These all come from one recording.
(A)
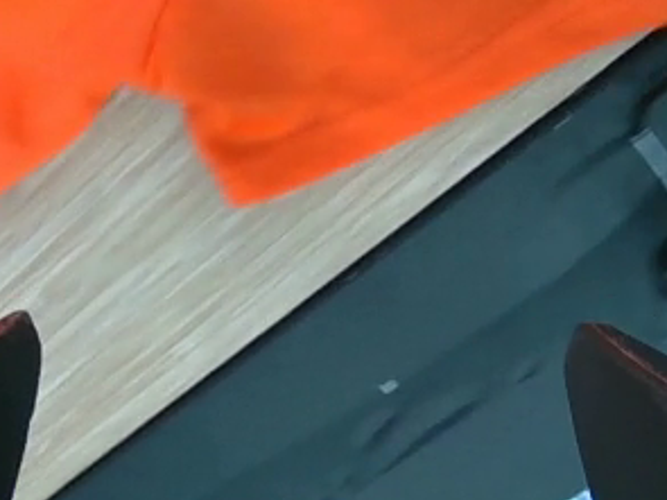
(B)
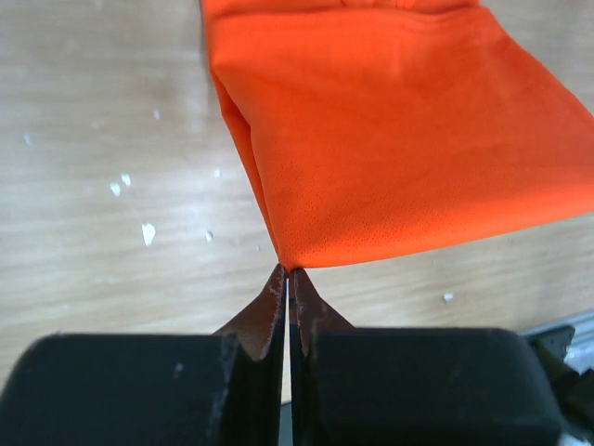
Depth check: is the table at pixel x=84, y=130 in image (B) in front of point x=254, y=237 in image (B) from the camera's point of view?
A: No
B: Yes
B
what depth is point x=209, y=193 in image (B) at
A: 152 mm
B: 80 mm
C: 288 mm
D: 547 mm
C
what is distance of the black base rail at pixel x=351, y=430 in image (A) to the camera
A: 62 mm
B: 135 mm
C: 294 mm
C
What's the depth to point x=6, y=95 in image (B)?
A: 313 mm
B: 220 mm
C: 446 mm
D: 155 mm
B
